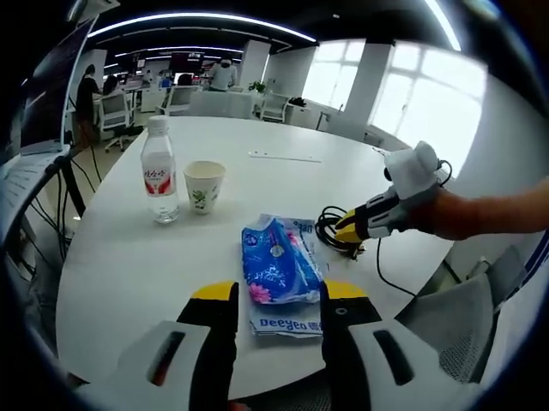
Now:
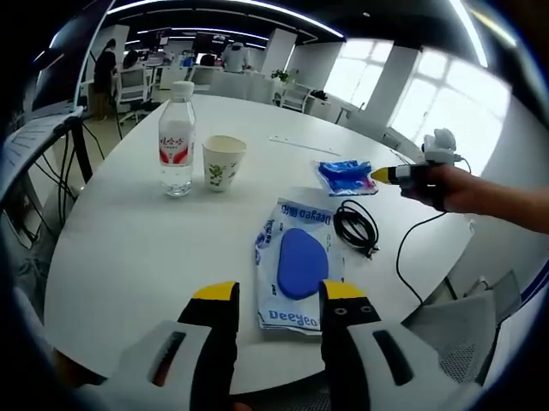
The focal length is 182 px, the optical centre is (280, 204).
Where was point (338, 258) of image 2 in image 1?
[322, 264]
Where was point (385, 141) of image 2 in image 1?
[367, 140]
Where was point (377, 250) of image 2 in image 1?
[362, 251]
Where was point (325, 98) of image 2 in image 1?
[304, 105]
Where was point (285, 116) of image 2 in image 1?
[263, 129]
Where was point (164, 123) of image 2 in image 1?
[146, 156]
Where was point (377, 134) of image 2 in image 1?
[358, 134]
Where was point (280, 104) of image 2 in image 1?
[260, 116]
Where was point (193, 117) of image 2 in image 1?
[171, 150]
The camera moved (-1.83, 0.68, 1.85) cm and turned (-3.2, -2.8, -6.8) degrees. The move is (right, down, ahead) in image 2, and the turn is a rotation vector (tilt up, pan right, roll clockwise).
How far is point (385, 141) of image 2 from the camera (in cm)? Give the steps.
Same point in image 1: (367, 140)
Lens distortion: too large to triangulate
Depth by eye ≈ 228.0 cm
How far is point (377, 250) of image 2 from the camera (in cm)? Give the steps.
Same point in image 1: (362, 251)
Lens distortion: too large to triangulate
Depth by eye ≈ 31.4 cm
